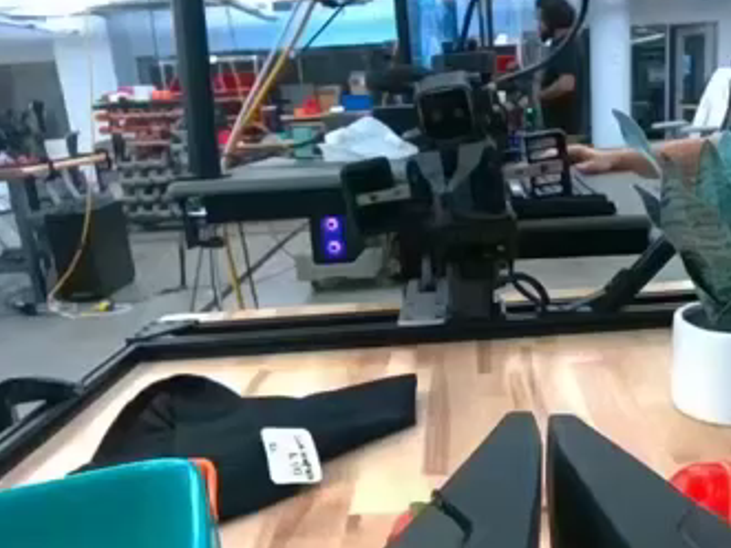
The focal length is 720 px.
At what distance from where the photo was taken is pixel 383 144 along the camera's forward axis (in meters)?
1.399

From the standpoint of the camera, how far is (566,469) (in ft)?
0.273

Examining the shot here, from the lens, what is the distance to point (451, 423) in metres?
0.594

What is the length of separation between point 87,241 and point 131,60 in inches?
60.35

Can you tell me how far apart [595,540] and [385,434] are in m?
0.535

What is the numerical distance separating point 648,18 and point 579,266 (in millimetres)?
4173

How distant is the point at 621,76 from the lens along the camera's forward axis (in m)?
4.569

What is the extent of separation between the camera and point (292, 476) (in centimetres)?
52.0

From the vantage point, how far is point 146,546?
0.358m

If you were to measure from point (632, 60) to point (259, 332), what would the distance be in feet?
14.459

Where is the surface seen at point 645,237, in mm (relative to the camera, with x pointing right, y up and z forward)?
(416, 55, 1016)

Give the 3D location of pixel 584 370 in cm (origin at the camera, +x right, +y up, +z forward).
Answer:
(21.2, -9.2, 66.5)

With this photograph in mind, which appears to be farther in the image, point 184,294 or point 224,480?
point 184,294

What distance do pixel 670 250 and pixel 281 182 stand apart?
660mm

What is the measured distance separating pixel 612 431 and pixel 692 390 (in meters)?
0.076

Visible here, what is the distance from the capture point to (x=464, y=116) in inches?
23.27

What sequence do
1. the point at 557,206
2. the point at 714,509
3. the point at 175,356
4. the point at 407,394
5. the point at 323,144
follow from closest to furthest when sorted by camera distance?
1. the point at 714,509
2. the point at 407,394
3. the point at 175,356
4. the point at 557,206
5. the point at 323,144

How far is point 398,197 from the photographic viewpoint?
689 millimetres

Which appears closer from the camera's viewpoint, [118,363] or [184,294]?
[118,363]

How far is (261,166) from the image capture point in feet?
4.495

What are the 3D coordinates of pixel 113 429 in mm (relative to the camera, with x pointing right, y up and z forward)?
(-188, -119, 572)

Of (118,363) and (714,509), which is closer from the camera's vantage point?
(714,509)

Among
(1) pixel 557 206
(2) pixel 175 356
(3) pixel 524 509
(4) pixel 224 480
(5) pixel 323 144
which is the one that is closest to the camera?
(3) pixel 524 509
